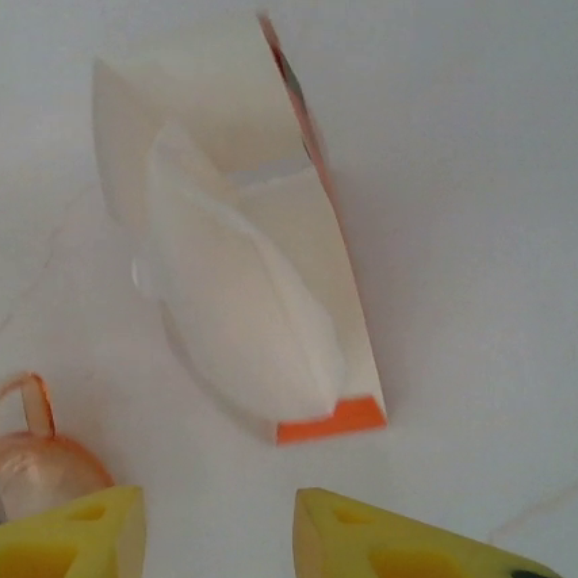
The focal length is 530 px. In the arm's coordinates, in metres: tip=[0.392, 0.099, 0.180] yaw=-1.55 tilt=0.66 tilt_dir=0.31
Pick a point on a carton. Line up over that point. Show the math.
Carton: at (173, 119)
Where the gripper would land: (292, 448)
Gap right in the image ~ -0.029 m
Gap up in the image ~ 0.110 m
Image right, in the arm's axes = (cos(yaw), sin(yaw)) = (cos(-1.55), sin(-1.55)) = (0.021, -1.000)
Image up, in the arm's axes = (-sin(yaw), cos(yaw)) = (1.000, 0.021)
Move = gap right * image right + gap up * image up = -0.029 * (0.021, -1.000) + 0.110 * (1.000, 0.021) = (0.109, 0.031) m
Target = tip + move = (0.392, 0.099) + (0.109, 0.031) = (0.501, 0.130) m
Length of the move = sqrt(0.109**2 + 0.031**2) = 0.113 m
Lined up before moving (within 0.02 m)? 0.113 >= 0.02, so no
